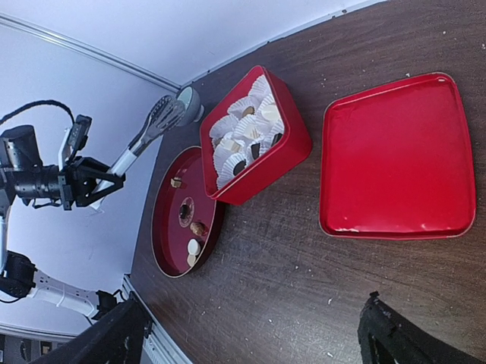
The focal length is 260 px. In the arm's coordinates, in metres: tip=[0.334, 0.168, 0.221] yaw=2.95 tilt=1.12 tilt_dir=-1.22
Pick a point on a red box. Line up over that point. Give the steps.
Red box: at (292, 149)
Going straight down, the gripper lands at: (396, 292)
Error right in the image ≈ -0.090 m
Error up in the image ≈ 0.196 m
Image right, in the arm's axes = (cos(yaw), sin(yaw)) = (cos(2.95), sin(2.95)) = (-0.982, 0.190)
Image up, in the arm's axes = (-sin(yaw), cos(yaw)) = (-0.190, -0.982)
Move = error right × image right + error up × image up = -0.090 × (-0.982, 0.190) + 0.196 × (-0.190, -0.982) = (0.051, -0.210) m
Goal = tip + move = (0.334, 0.168) + (0.051, -0.210) = (0.385, -0.042) m
Length of the move = √(0.051² + (-0.210)²) = 0.216 m
Lined up before moving (within 0.02 m)? 0.216 ≥ 0.02, so no
